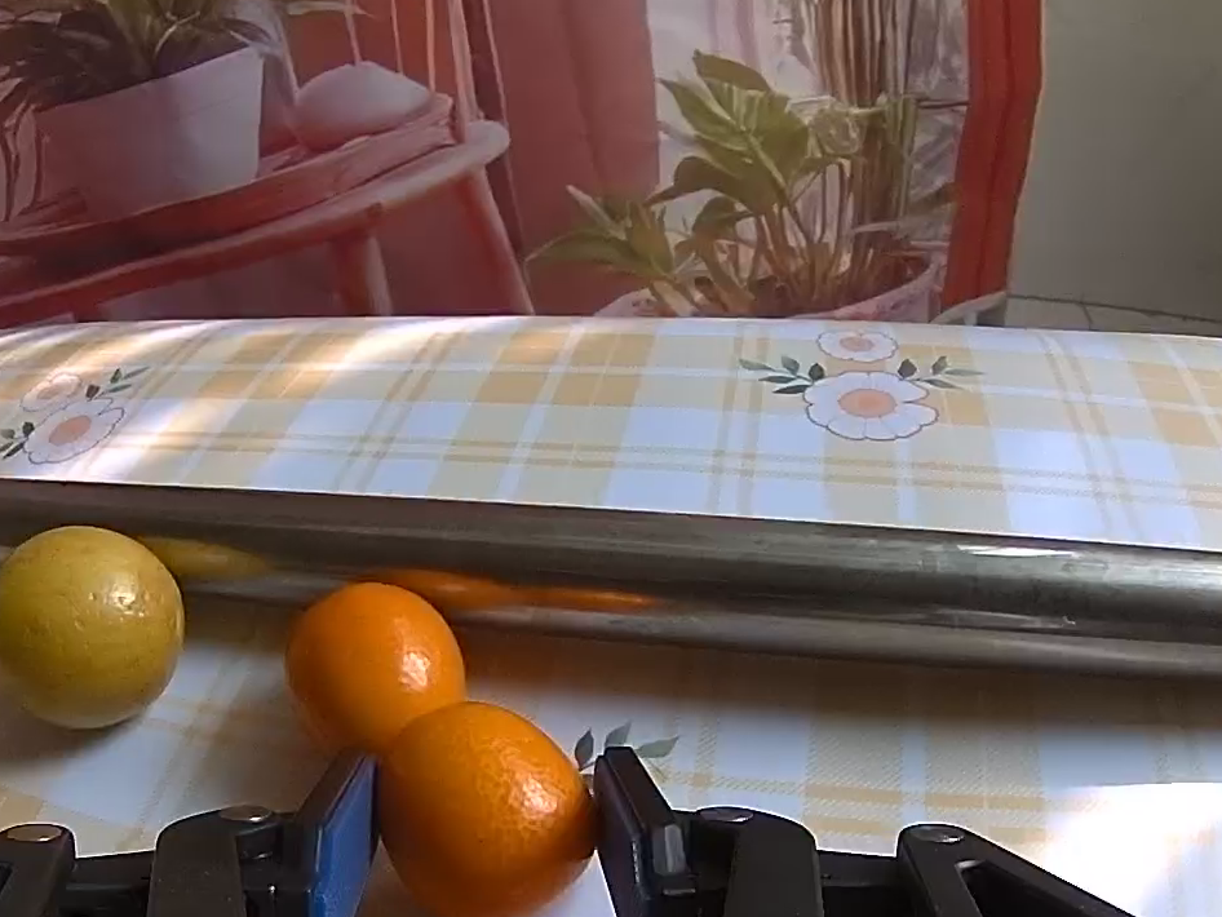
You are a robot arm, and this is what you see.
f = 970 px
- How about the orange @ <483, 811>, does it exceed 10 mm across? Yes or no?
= yes
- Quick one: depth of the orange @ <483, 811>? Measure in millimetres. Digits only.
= 131
